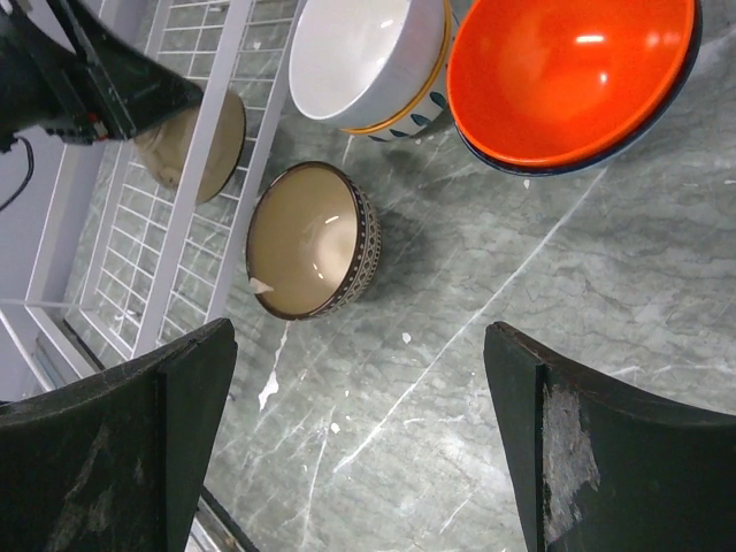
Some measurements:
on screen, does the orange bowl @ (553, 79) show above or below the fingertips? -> Above.
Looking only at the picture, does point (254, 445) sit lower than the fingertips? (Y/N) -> Y.
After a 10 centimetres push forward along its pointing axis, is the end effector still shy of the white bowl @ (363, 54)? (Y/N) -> Y.
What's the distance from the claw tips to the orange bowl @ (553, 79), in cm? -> 18.4 centimetres.
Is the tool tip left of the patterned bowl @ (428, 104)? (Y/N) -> Y.
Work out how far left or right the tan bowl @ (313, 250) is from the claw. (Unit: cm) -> Left by 4.9 centimetres.
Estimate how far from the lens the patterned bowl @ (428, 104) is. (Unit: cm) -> 28.8 centimetres.
